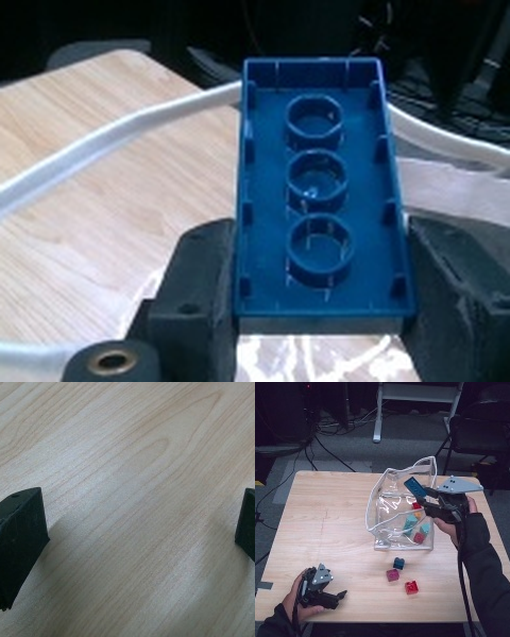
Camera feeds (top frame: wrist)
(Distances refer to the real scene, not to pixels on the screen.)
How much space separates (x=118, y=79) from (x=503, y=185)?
1.445ft

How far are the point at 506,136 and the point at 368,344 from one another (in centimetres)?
171.6

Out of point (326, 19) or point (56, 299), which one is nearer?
point (56, 299)

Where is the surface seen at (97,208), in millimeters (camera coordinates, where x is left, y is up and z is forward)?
(125, -15, 457)

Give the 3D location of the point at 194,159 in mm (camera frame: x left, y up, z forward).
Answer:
(55, 28, 524)

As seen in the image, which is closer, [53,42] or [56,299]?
[56,299]

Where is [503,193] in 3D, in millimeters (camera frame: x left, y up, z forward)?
(-128, -1, 286)

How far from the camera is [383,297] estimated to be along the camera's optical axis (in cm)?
9.3

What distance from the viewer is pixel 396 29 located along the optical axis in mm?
1986

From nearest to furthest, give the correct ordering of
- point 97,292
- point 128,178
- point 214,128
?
point 97,292 < point 128,178 < point 214,128

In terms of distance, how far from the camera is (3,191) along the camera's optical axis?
21.9cm

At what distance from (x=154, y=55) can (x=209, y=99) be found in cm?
156.6

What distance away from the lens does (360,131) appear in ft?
0.40

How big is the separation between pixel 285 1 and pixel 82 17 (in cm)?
57.2

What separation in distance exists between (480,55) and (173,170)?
152.8 centimetres

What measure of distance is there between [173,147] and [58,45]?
1.23m

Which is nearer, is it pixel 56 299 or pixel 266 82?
pixel 266 82

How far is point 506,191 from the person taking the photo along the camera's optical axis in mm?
285

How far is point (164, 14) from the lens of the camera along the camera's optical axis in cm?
163.6

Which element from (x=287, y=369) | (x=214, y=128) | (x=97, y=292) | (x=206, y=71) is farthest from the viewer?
(x=206, y=71)

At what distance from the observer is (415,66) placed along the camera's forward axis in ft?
6.89

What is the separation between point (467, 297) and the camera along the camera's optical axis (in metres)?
0.07

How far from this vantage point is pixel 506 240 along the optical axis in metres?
0.30
